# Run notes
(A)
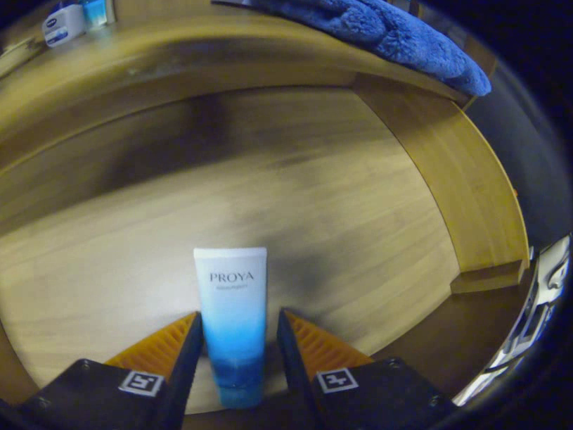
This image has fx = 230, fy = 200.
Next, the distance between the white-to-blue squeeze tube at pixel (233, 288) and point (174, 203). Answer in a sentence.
In the real scene, the white-to-blue squeeze tube at pixel (233, 288) and point (174, 203) are separated by 3.6 in, point to point.
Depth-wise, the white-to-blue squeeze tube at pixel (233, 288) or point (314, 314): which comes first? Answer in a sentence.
The white-to-blue squeeze tube at pixel (233, 288) and point (314, 314) differ in depth, and the closer of them is the white-to-blue squeeze tube at pixel (233, 288).
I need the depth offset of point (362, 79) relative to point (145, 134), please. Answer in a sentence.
Along the optical axis, point (362, 79) is offset behind point (145, 134) by 2.4 in.
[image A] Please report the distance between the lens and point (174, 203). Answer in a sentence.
The depth of point (174, 203) is 6.1 in.
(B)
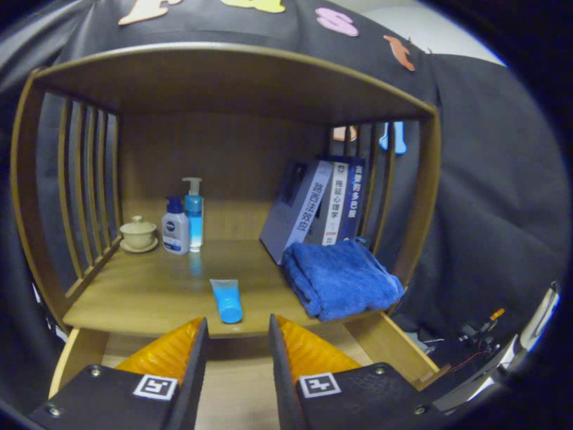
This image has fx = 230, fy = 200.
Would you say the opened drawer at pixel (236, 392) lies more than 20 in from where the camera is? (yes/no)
no
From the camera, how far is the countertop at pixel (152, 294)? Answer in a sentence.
The distance from the camera to the countertop at pixel (152, 294) is 11.6 in.
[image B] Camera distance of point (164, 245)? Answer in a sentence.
From the look of it, point (164, 245) is 17.7 in from the camera.
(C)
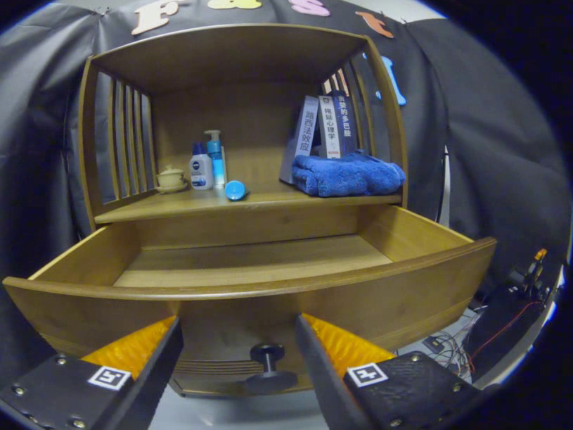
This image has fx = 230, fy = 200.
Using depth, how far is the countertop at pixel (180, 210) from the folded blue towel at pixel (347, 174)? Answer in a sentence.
Taking depth into account, the countertop at pixel (180, 210) and the folded blue towel at pixel (347, 174) are 9.9 in apart.
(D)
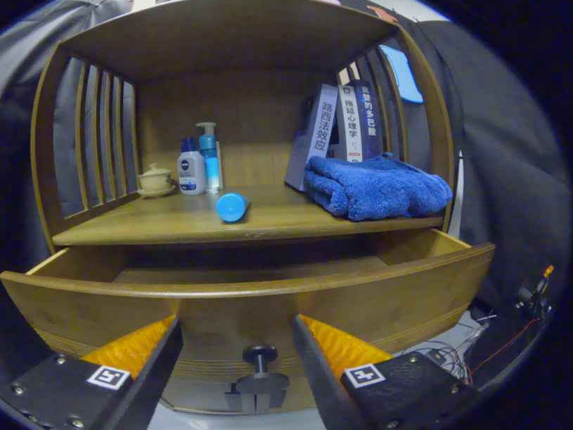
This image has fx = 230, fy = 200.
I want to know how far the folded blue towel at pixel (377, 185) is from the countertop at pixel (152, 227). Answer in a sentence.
The 3D distance between the folded blue towel at pixel (377, 185) and the countertop at pixel (152, 227) comes to 10.0 in.
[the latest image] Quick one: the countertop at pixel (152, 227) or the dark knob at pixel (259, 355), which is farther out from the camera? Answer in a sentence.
Out of the dark knob at pixel (259, 355) and the countertop at pixel (152, 227), the one further from the camera is the countertop.
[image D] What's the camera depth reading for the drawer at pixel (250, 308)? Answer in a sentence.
The camera is separated from the drawer at pixel (250, 308) by 5.0 in.
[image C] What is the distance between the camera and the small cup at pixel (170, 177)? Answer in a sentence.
The range from the camera to the small cup at pixel (170, 177) is 20.8 in.
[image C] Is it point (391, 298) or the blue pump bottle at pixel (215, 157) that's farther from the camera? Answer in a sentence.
Looking at point (391, 298) and the blue pump bottle at pixel (215, 157), the one further back is the blue pump bottle at pixel (215, 157).
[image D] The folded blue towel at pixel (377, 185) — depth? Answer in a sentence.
The z-distance from the camera to the folded blue towel at pixel (377, 185) is 9.1 in.
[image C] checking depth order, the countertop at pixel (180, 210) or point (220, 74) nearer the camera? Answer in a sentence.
The nearer to the camera, of the countertop at pixel (180, 210) and point (220, 74), is the countertop at pixel (180, 210).
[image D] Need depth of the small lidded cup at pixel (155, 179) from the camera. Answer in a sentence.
The distance from the camera to the small lidded cup at pixel (155, 179) is 16.5 in.
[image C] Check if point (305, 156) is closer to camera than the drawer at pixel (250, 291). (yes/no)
no
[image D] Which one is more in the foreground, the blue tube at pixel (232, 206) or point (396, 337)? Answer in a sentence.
In the comparison between the blue tube at pixel (232, 206) and point (396, 337), the closer to the camera is point (396, 337).
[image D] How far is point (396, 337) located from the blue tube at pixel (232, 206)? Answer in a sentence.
distance from point (396, 337) to the blue tube at pixel (232, 206) is roughly 8.7 in
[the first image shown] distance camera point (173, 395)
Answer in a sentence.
The range from the camera to point (173, 395) is 2.0 in.
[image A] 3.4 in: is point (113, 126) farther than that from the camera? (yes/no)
yes
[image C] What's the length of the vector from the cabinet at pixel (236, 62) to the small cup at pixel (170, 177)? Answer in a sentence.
A string stretched from the cabinet at pixel (236, 62) to the small cup at pixel (170, 177) would measure 15.1 in.
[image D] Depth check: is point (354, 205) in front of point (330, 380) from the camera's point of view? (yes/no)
no
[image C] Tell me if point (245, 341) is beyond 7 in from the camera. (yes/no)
no
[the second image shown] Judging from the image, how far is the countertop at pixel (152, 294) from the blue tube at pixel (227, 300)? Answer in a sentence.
The straight-line distance between the countertop at pixel (152, 294) and the blue tube at pixel (227, 300) is 5.1 in.
